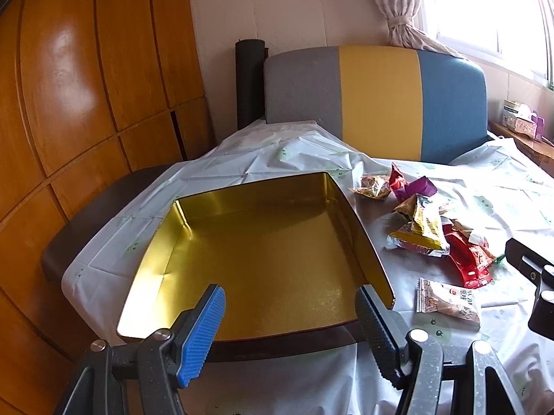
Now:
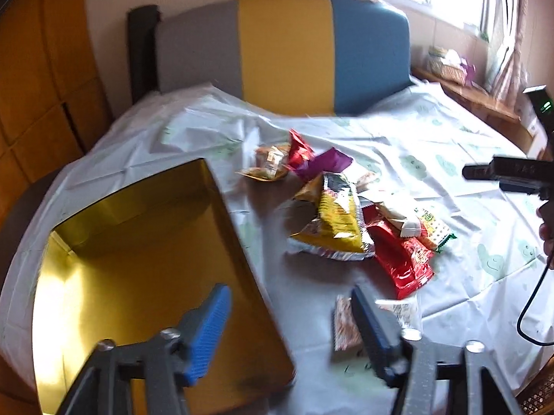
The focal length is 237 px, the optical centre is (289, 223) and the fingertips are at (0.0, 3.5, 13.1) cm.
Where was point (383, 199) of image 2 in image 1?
[457, 217]
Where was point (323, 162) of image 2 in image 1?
[416, 186]
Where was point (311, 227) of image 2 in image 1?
[406, 227]
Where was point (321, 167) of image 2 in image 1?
[414, 190]
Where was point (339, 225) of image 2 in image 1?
[426, 228]
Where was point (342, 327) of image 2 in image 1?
[422, 298]
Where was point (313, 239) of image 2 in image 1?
[407, 236]
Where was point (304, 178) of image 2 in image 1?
[401, 197]
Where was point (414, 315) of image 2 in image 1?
[475, 303]
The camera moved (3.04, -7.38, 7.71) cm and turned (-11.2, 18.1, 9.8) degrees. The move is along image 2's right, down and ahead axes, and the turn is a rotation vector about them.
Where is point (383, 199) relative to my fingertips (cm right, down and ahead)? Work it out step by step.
In image 1: (457, 217)
Lens distortion: too large to triangulate
Depth by eye ~ 24.7 cm
Right of the camera ~ 10.4 cm
Down from the camera ~ -2.6 cm
Offset = (right, down, depth) - fingertips = (10.4, -2.6, 24.7) - (0.0, 3.5, 13.1) = (10.4, -6.1, 11.6) cm
Would the fingertips close on that exact spot? no
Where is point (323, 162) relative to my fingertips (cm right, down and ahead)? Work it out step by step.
In image 1: (416, 186)
Lens distortion: too large to triangulate
Depth by eye ~ 26.6 cm
Right of the camera ~ 4.0 cm
Down from the camera ~ -7.1 cm
Offset = (right, down, depth) - fingertips = (4.0, -7.1, 26.6) - (0.0, 3.5, 13.1) = (4.0, -10.6, 13.5) cm
Would the fingertips close on that exact spot? no
